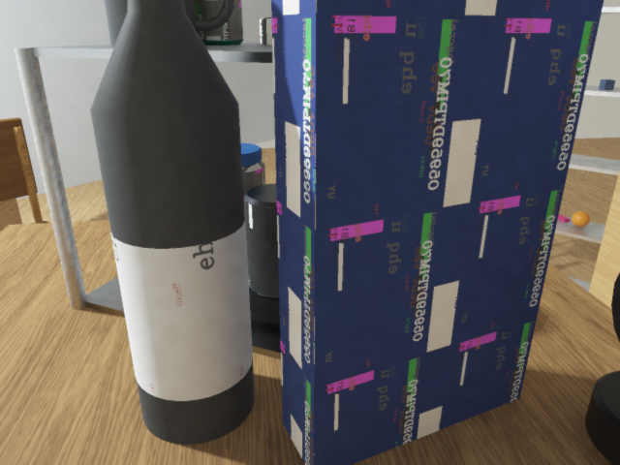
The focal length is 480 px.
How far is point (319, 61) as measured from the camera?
0.723 feet

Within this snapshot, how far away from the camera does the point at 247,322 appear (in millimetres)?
351

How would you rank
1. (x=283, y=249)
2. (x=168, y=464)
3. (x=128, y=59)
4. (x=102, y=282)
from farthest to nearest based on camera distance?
(x=102, y=282) > (x=168, y=464) > (x=283, y=249) > (x=128, y=59)

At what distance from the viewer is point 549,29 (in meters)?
0.27

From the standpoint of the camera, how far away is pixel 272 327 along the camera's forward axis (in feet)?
1.55

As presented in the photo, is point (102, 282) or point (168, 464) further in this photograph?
point (102, 282)

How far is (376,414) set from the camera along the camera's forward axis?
32.3 cm

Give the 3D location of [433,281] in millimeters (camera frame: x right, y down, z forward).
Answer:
(77, 31, 302)

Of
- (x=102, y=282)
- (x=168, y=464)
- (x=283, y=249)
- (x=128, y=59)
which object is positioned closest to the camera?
(x=128, y=59)

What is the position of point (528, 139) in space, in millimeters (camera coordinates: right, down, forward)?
(132, -57, 293)

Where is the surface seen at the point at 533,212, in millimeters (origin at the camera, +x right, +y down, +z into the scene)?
(147, -13, 318)

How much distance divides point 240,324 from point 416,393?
131 mm

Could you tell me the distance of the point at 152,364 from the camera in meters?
0.33

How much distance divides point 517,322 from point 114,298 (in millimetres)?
401

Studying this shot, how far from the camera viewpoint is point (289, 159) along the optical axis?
26.8cm

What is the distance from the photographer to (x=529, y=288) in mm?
345

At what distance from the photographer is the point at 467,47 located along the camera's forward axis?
25.1cm

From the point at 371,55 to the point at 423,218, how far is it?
0.322ft

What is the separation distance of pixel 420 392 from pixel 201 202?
0.646 feet

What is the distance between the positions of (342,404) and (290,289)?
81 millimetres

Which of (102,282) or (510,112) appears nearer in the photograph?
(510,112)

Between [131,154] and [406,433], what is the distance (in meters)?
0.26
